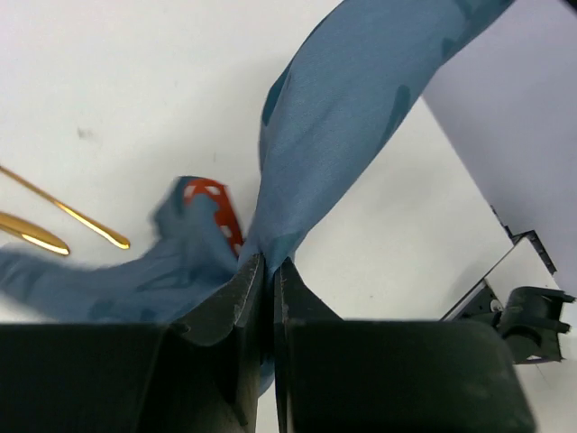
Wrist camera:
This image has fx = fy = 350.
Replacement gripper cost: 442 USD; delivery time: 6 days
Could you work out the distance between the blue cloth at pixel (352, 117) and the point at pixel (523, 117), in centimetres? 63.7
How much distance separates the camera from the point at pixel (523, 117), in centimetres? 65.2
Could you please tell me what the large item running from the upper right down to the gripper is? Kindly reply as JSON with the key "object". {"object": "cloth"}
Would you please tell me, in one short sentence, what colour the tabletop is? The tabletop is white.
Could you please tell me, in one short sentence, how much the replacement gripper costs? The replacement gripper costs 442 USD.
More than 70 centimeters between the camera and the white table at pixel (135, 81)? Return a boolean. false
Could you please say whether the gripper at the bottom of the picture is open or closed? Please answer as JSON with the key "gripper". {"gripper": "closed"}
